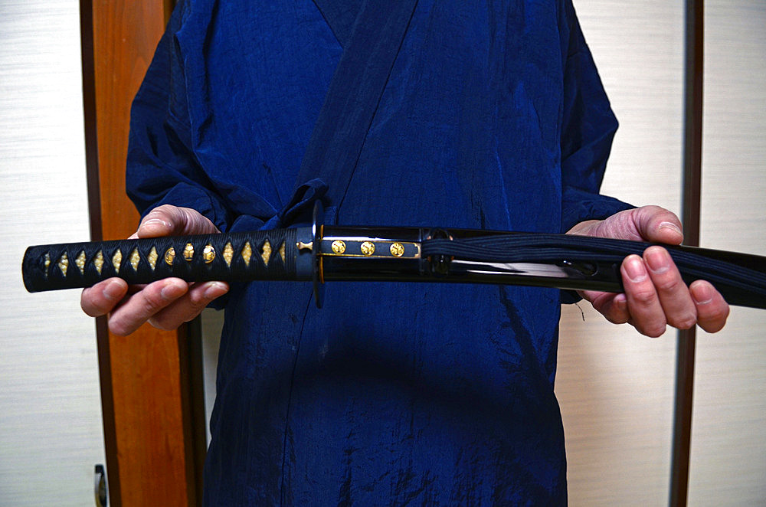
Length of the straight line joining the spot at pixel x=280, y=56 and the sword guard at pixel x=316, y=253 in centimetres? Format: JSON
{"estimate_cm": 20.9}
Quick one: depth of the sword guard at pixel x=316, y=253 in centimetres? Format: JSON
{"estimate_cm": 37.1}
How much farther from the camera is the spot at pixel x=574, y=141 than the spot at pixel x=76, y=276 in centimetres? Format: JSON
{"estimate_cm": 14.8}
Tell me the distance between the spot at pixel x=76, y=276 and the black cord wrapping on handle at pixel x=162, y=259. Give it in centimetres. Format: JSON
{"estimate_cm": 7.5}
distance the spot at pixel x=469, y=388 and the spot at pixel x=574, y=141
Give it in centimetres. Format: JSON
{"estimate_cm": 30.1}
Say the depth of the black cord wrapping on handle at pixel x=162, y=259. Give it in centimetres. Format: JSON
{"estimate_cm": 40.4}
How far off is the spot at pixel x=280, y=56 from whoever took this picture in centimetres? Format: JSON
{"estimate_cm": 46.9}
